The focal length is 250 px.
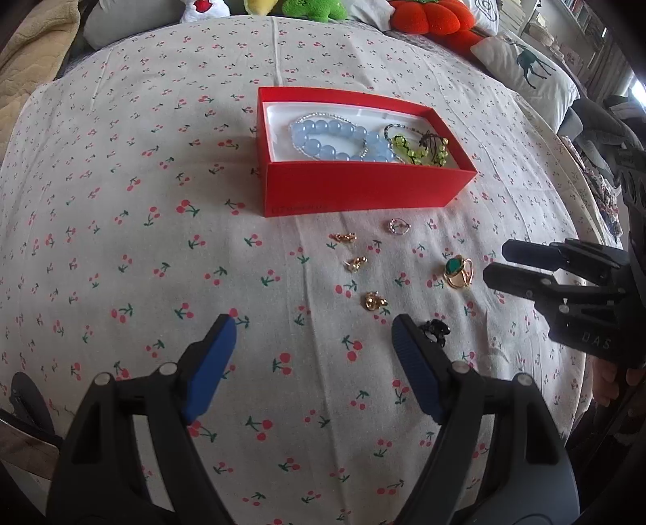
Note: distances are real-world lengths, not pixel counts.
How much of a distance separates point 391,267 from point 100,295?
21.9cm

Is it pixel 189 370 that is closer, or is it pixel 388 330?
pixel 189 370

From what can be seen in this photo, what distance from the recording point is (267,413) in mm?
122

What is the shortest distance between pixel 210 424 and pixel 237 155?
20.2 cm

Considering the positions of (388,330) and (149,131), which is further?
(149,131)

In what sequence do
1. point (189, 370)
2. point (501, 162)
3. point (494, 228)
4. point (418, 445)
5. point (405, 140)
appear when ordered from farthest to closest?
point (501, 162)
point (494, 228)
point (405, 140)
point (418, 445)
point (189, 370)

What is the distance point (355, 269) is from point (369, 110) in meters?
0.15

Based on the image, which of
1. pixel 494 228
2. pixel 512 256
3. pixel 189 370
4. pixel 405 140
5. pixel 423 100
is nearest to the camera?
pixel 189 370

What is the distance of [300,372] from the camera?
0.14 m

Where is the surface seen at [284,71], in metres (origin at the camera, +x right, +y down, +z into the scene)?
(-0.038, -0.248, 0.269)

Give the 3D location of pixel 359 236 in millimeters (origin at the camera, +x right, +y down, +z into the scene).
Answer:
(36, -14, 190)

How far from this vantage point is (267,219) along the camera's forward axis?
6.97 inches

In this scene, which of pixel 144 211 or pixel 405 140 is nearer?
pixel 144 211

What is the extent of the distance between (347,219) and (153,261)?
5.87 inches

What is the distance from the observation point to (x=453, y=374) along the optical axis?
0.07 meters

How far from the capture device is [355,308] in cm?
16.4

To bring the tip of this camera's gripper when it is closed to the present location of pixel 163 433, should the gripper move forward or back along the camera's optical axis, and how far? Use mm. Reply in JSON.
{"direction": "back", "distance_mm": 87}

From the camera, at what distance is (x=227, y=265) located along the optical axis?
15.5cm

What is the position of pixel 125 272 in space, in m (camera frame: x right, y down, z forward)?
(-0.131, 0.012, 0.138)

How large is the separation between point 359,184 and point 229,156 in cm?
11.3

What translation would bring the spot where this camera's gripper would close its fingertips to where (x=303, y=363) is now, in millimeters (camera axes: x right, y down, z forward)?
(-5, 31, 9)

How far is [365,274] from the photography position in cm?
17.6

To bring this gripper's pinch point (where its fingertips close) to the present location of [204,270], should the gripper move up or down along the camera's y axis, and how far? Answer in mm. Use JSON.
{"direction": "up", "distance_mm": 25}

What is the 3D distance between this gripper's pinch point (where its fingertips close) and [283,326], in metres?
0.03

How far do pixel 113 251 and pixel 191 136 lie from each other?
0.416ft

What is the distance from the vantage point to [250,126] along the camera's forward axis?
0.21 metres

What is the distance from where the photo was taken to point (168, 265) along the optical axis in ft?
0.48
